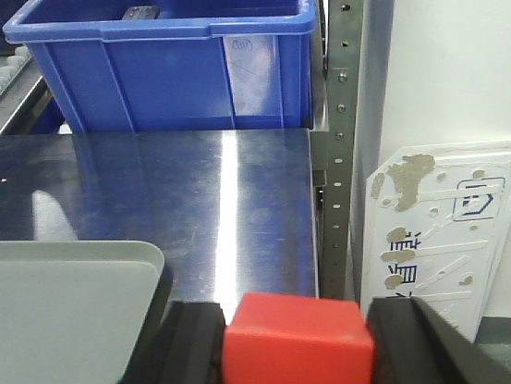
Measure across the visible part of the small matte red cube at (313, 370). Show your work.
True size ≈ 3.1 cm
Opposite edges: (222, 367), (372, 372)
Apparent size = sqrt((372 - 222)^2 + (372 - 367)^2) = 150 px
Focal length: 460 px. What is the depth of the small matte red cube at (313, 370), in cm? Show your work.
Distance from the camera = focal length * true size / apparent size = 460 * 3.1 / 150 = 9.5 cm
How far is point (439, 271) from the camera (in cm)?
103.8
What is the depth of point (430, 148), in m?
0.867
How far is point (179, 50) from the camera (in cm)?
54.4
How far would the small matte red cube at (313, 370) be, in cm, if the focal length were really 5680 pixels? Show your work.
Distance from the camera = focal length * true size / apparent size = 5680 * 3.1 / 150 = 117.4 cm
